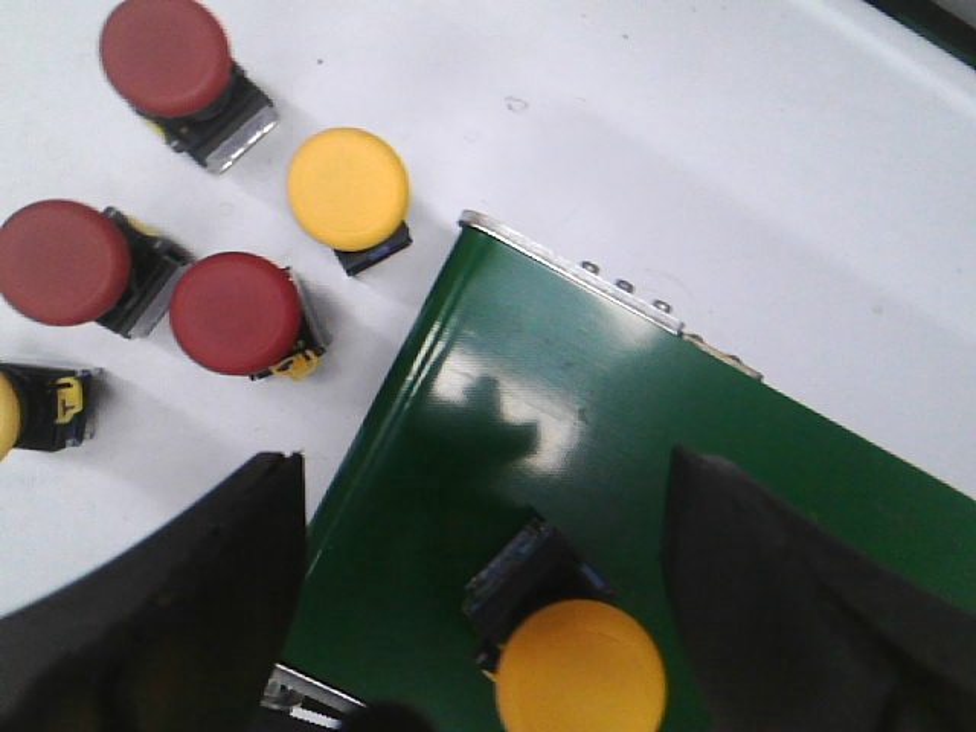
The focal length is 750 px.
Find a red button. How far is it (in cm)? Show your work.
Location: (66, 263)
Endpoints: (65, 200), (65, 324)
Apparent size = 324 - 200 = 124 px
Physical size ≈ 3.7 cm
Depth = focal length * physical size / apparent size = 750 * 3.7 / 124 = 22.4 cm
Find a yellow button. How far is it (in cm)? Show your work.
Location: (346, 176)
Endpoints: (348, 128), (348, 250)
Apparent size = 250 - 128 = 122 px
Physical size ≈ 3.8 cm
Depth = focal length * physical size / apparent size = 750 * 3.8 / 122 = 23.4 cm
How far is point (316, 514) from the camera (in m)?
0.242
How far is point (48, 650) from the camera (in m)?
0.064
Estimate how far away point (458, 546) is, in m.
0.240
